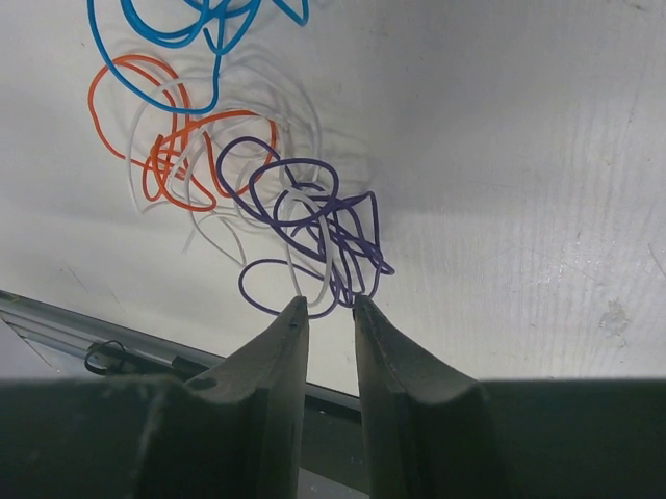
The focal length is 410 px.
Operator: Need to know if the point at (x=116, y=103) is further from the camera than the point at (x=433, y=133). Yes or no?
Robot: Yes.
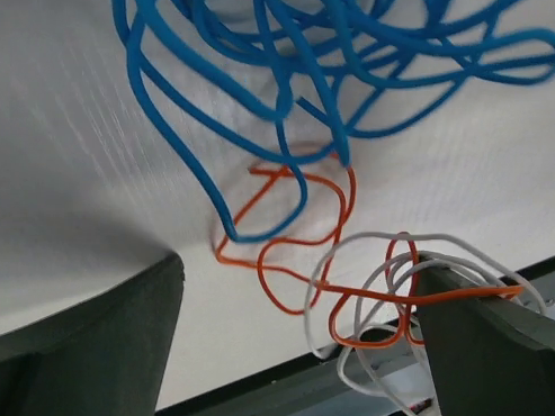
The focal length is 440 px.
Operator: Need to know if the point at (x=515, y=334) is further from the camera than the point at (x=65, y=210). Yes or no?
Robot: No.
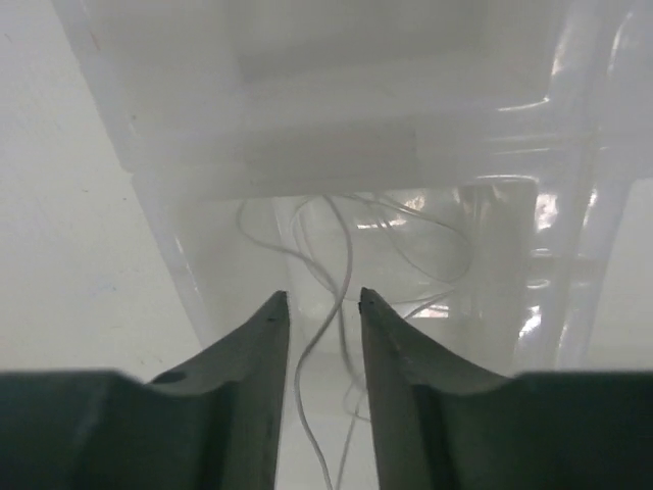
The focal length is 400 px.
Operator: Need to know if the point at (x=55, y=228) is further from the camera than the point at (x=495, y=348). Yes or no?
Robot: Yes.
